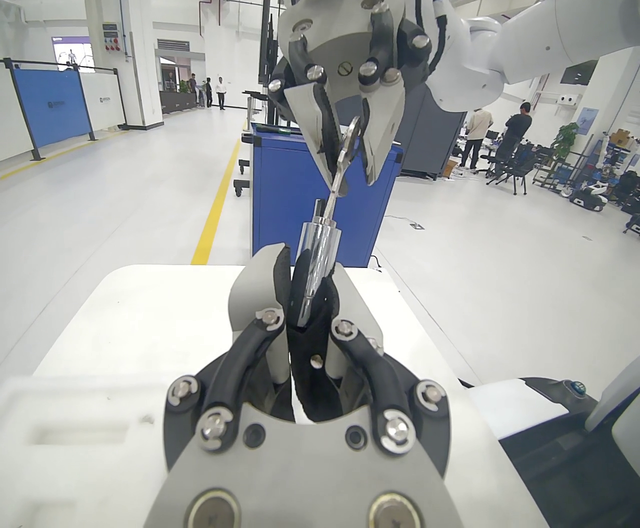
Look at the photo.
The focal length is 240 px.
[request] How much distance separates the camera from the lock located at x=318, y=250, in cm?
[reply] It's roughly 11.3 cm from the lens.
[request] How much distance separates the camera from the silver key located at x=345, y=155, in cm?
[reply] It's roughly 11.3 cm from the lens.
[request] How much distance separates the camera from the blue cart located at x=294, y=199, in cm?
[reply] It's roughly 102.7 cm from the lens.
